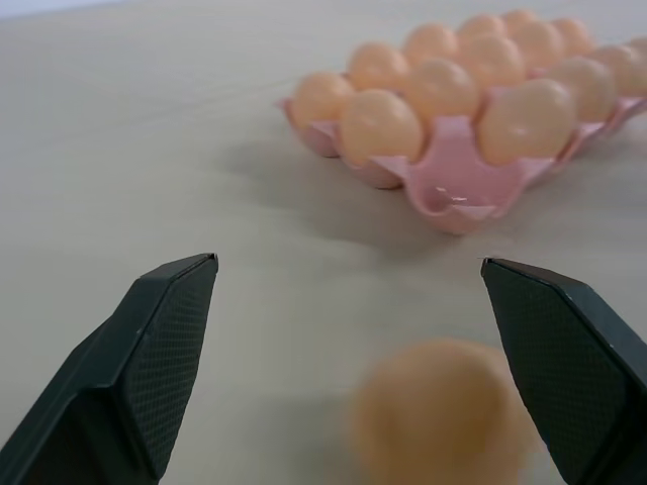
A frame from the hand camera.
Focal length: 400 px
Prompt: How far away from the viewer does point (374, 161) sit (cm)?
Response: 17.2 centimeters.

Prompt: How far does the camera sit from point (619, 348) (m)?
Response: 0.061 meters.

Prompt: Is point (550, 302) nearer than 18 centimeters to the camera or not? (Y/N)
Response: Y.

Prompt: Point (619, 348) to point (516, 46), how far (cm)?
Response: 21.8 centimeters.

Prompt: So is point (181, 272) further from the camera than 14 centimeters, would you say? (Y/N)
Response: N.

